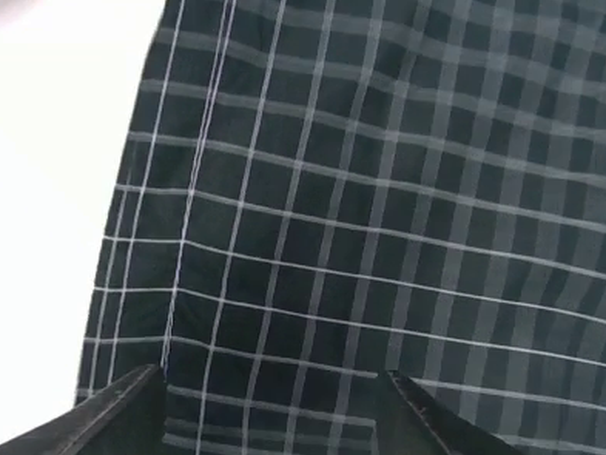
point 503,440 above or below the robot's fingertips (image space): below
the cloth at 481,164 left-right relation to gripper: right
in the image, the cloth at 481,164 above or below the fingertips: above
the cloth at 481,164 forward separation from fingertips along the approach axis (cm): 10
